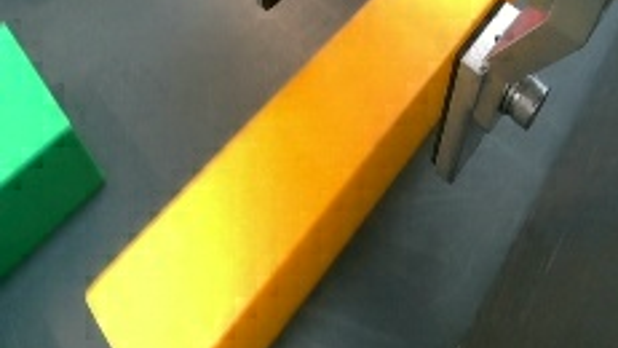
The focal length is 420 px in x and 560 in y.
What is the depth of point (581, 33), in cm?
8.1
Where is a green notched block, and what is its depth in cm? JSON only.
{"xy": [46, 172], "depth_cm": 15.4}
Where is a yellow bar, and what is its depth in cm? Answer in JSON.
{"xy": [196, 301], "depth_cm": 11.8}
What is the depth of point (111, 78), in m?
0.20
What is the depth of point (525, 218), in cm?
16.9
